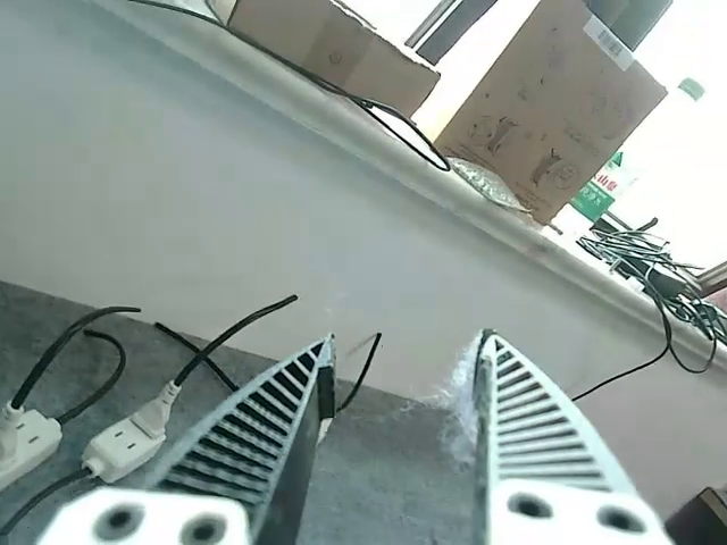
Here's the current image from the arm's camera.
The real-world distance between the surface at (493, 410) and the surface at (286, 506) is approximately 4.2 cm.
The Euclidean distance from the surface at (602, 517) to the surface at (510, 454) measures 1.6 cm.
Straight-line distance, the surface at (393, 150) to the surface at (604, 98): 20.1 cm.
